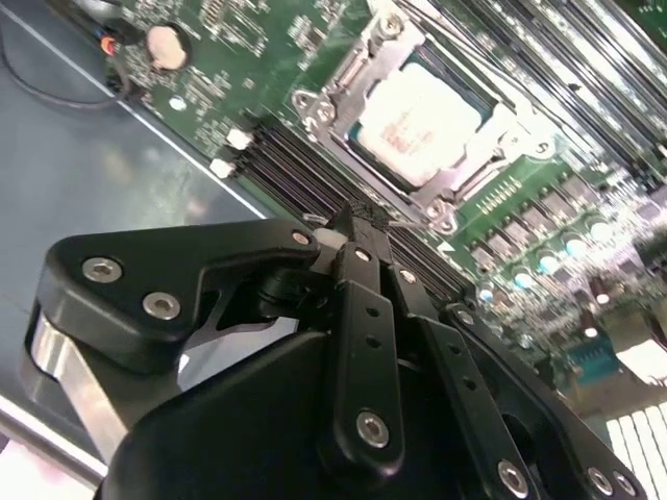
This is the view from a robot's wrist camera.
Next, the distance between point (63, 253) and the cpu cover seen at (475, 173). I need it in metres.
Estimated: 0.162 m.

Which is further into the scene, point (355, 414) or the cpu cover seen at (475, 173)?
Looks like the cpu cover seen at (475, 173).

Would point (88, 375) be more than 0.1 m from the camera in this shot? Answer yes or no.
No.

